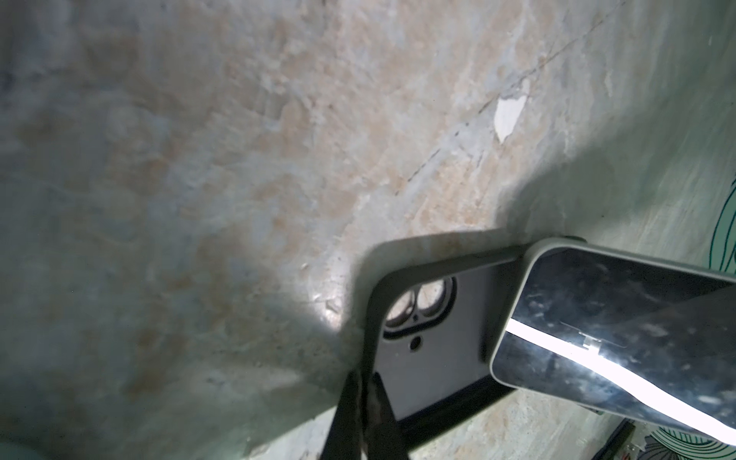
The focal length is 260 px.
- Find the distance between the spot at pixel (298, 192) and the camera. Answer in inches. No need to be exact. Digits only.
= 3
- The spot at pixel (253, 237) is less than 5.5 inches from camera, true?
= Yes.
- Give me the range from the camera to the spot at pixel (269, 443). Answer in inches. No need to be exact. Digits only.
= 3
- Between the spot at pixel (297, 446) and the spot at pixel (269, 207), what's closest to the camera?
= spot at pixel (269, 207)
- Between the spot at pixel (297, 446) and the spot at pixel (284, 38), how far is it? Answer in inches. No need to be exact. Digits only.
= 5
